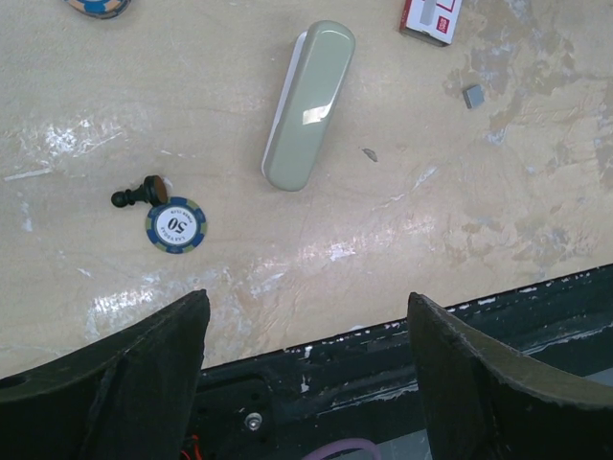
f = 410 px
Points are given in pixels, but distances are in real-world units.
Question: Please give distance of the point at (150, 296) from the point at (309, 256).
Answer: Somewhere around 118 mm.

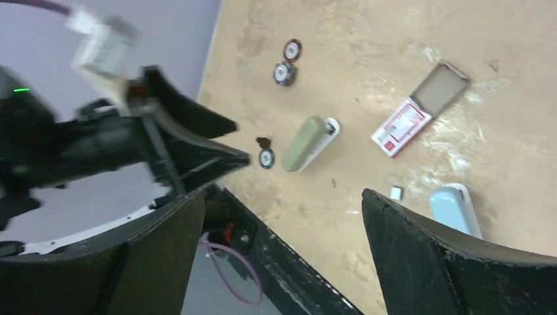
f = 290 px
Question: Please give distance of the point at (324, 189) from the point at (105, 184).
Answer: Somewhere around 572 mm.

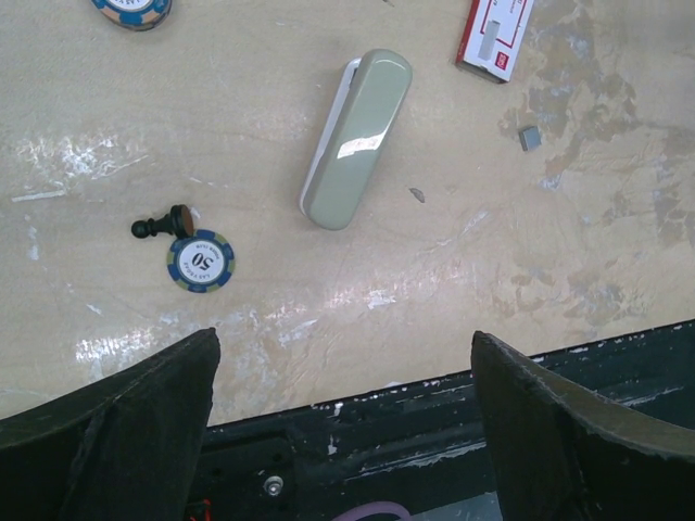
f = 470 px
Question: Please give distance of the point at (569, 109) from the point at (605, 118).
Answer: Somewhere around 35 mm.

